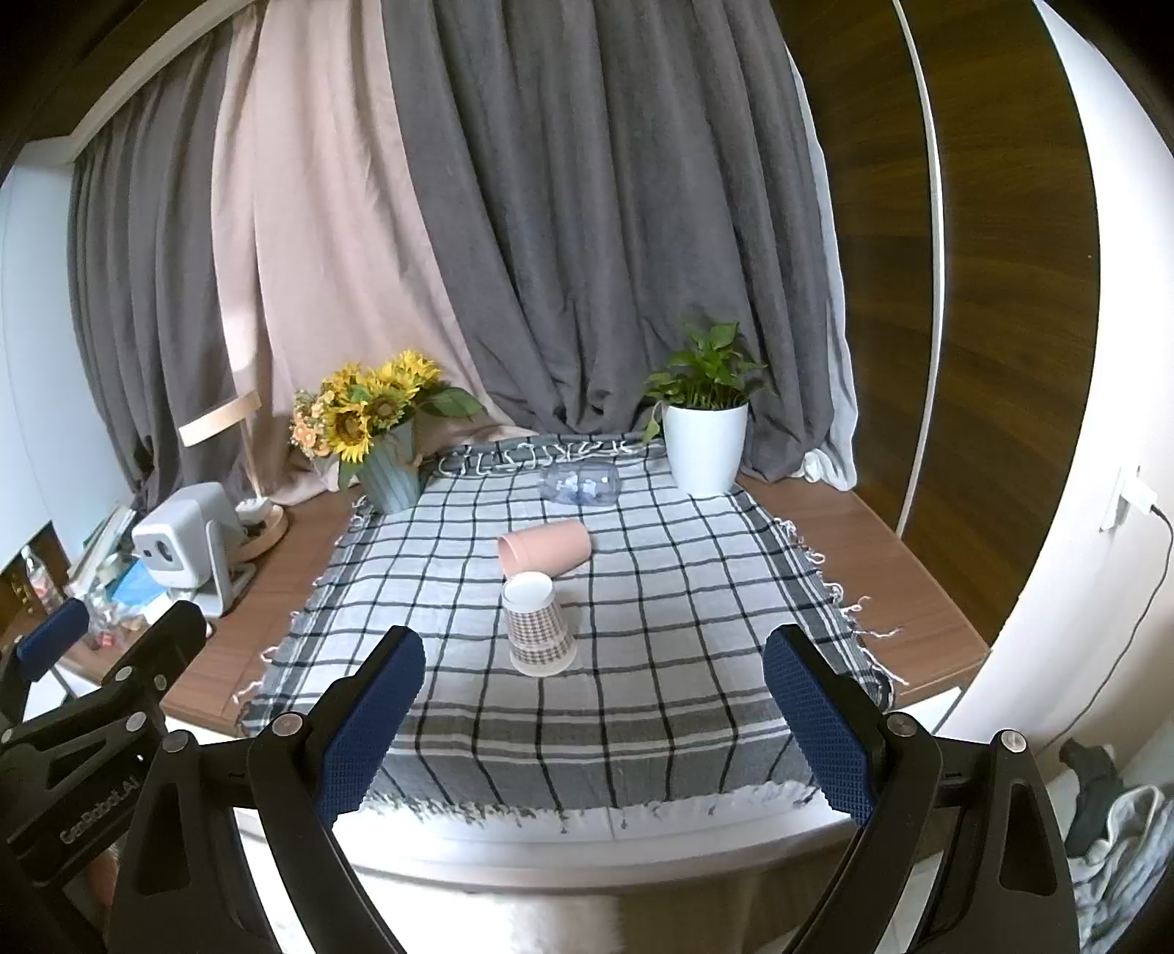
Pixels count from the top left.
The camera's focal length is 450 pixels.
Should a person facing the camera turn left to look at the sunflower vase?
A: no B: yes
A
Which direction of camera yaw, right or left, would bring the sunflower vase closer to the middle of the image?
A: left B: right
A
